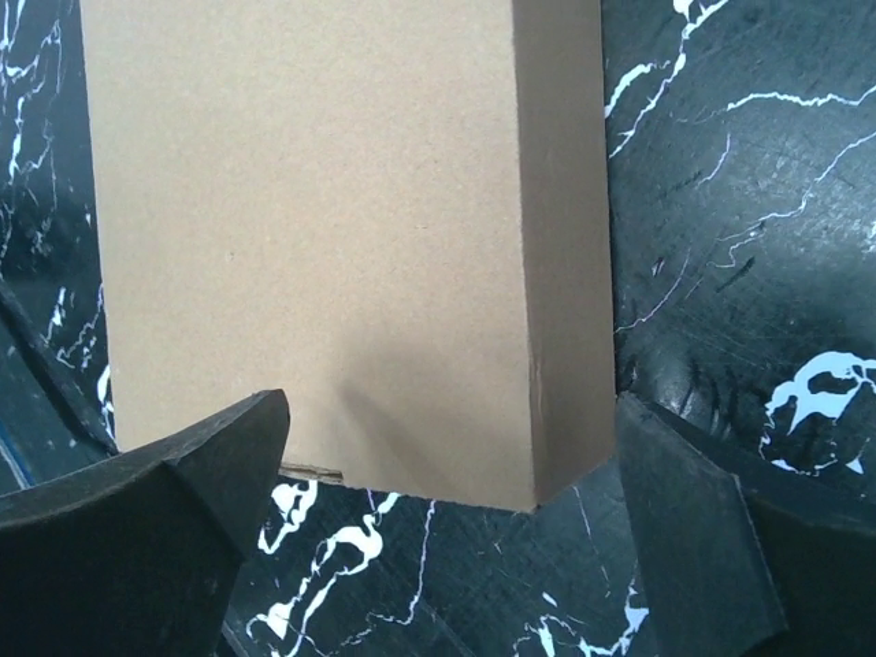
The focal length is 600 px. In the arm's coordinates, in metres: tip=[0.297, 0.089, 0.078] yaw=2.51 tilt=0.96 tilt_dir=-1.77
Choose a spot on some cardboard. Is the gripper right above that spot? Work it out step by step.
Cardboard: pixel (349, 147)
Where the gripper would land: (450, 403)
Error right in the image ≈ -0.030 m
Error up in the image ≈ 0.068 m
Image right, in the arm's axes = (cos(yaw), sin(yaw)) = (cos(2.51), sin(2.51)) = (-0.807, 0.590)
Image up, in the arm's axes = (-sin(yaw), cos(yaw)) = (-0.590, -0.807)
Move = error right × image right + error up × image up = -0.030 × (-0.807, 0.590) + 0.068 × (-0.590, -0.807) = (-0.016, -0.073) m
New position = tip + move = (0.297, 0.089) + (-0.016, -0.073) = (0.281, 0.016) m
Distance to move = √((-0.016)² + (-0.073)²) = 0.075 m
Lined up (within 0.02 m)? 0.075 ≥ 0.02, so no
